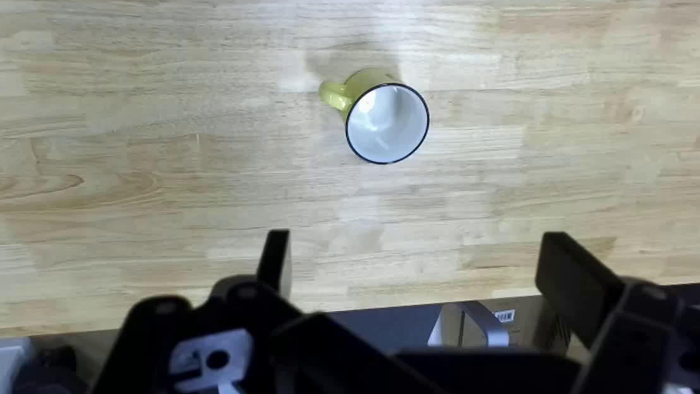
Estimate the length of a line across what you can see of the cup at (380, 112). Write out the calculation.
True size ≈ 11.6 cm
Edge pixels: (356, 72), (407, 156)
Size in the image = √((407 - 356)² + (156 - 72)²) = 98 px
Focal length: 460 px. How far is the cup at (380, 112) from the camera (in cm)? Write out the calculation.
Distance from the camera = focal length · true size / size in the image = 460 · 11.6 / 98 = 54.4 cm
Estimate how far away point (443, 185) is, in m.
0.67
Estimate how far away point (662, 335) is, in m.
0.09
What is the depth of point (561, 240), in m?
0.15
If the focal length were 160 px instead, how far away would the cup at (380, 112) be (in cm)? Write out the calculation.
Distance from the camera = focal length · true size / size in the image = 160 · 11.6 / 98 = 18.9 cm
